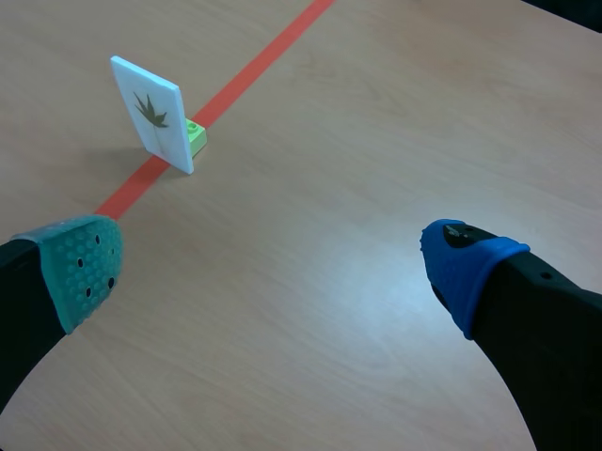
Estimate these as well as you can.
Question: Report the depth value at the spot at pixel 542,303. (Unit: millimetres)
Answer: Approx. 69 millimetres

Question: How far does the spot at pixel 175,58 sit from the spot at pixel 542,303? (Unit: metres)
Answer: Approx. 0.420 metres

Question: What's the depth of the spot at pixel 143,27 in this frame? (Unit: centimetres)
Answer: Approx. 40.8 centimetres

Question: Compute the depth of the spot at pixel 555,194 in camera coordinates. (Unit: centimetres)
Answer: Approx. 36.1 centimetres

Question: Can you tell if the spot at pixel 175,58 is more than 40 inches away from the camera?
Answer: No

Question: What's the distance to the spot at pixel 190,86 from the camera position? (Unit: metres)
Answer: Approx. 0.377 metres

